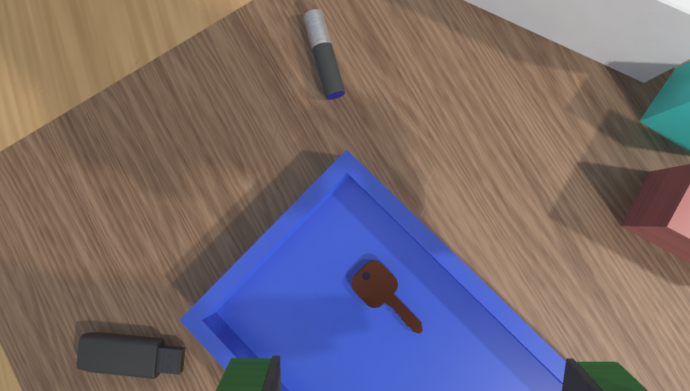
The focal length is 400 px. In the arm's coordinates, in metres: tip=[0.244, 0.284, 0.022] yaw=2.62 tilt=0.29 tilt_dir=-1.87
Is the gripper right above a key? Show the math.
Key: pixel (382, 292)
Spot straight below the gripper: (404, 324)
Offset right in the image ≈ -0.010 m
Offset up in the image ≈ 0.016 m
Image right, in the arm's axes = (cos(yaw), sin(yaw)) = (cos(2.62), sin(2.62)) = (-0.867, 0.498)
Image up, in the arm's axes = (-sin(yaw), cos(yaw)) = (-0.498, -0.867)
Move = offset right × image right + offset up × image up = -0.010 × (-0.867, 0.498) + 0.016 × (-0.498, -0.867) = (0.001, -0.019) m
Goal = tip + move = (0.244, 0.284) + (0.001, -0.019) = (0.245, 0.265) m
Length of the move = √(0.001² + (-0.019)²) = 0.019 m
Lined up (within 0.02 m)? 0.019 < 0.02, so yes
